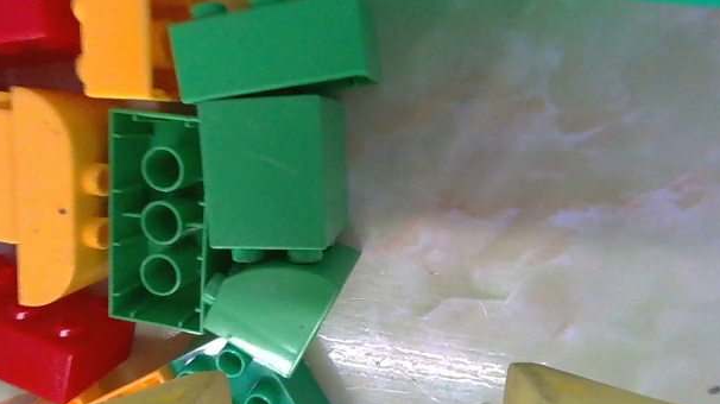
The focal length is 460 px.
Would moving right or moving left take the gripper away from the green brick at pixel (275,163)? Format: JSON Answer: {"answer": "right"}
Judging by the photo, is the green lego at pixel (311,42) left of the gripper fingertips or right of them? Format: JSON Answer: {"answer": "left"}
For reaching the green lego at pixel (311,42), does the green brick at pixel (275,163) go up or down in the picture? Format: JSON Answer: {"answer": "up"}
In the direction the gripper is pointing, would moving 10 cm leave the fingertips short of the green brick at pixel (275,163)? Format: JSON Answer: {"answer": false}
